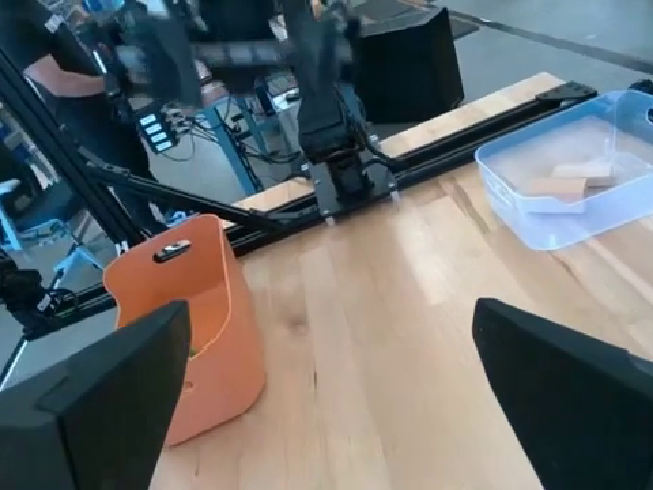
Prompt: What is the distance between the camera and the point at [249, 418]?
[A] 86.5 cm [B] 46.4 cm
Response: B

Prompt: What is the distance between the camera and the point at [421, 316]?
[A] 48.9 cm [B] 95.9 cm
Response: A

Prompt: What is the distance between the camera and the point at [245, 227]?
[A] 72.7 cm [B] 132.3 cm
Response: A

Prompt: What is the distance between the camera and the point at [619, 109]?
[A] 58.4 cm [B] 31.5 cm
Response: A

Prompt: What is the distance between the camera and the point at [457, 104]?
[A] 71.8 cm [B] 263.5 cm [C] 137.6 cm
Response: B

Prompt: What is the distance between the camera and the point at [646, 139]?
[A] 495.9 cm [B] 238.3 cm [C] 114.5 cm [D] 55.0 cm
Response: D

